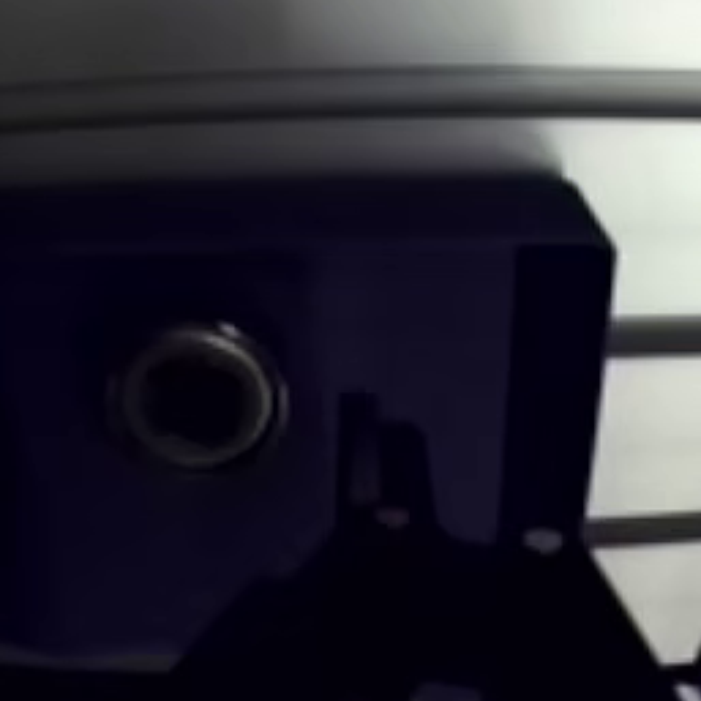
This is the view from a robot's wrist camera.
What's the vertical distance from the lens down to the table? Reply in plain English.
The lens's height over the table is 17.9 centimetres.
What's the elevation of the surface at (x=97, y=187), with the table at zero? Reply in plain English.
The surface at (x=97, y=187) is 0.0 centimetres above the table.
